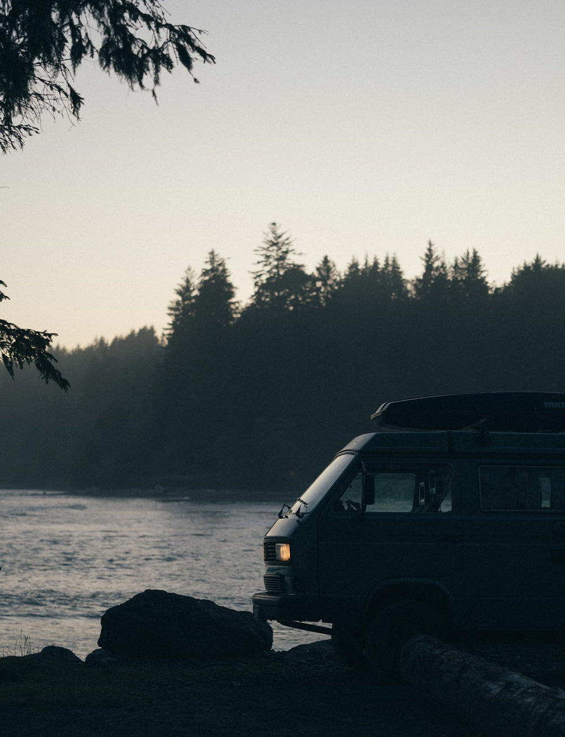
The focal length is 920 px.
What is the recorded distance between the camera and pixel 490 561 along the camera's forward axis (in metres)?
9.79

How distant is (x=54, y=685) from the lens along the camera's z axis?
32.5 feet

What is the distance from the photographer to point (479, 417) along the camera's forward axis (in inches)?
423

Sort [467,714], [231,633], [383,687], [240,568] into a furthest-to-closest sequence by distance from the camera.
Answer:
[240,568]
[231,633]
[383,687]
[467,714]

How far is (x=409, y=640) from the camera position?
9.54 meters

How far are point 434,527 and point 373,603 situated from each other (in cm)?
105

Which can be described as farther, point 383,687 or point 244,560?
point 244,560

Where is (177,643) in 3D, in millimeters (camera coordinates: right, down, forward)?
(-1336, 3505, 11680)

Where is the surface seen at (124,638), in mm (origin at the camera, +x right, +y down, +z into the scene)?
(-2051, 3505, 11898)

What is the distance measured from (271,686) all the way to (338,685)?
0.73 metres

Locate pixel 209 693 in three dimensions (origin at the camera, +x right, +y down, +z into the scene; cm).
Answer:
(-75, 336, 946)

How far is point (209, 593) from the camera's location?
2666 cm

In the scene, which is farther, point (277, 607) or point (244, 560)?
point (244, 560)

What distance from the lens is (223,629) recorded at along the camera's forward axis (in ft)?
39.7

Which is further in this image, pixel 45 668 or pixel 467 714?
pixel 45 668

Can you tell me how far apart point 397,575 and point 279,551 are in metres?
1.29

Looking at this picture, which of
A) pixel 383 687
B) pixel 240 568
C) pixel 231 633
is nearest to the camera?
pixel 383 687

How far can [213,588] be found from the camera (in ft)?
91.1

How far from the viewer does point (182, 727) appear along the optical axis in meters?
7.94

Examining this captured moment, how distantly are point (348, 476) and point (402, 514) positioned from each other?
71 centimetres

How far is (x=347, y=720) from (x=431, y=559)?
216 cm

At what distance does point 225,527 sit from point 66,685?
42554 mm

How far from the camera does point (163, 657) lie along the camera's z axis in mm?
11703
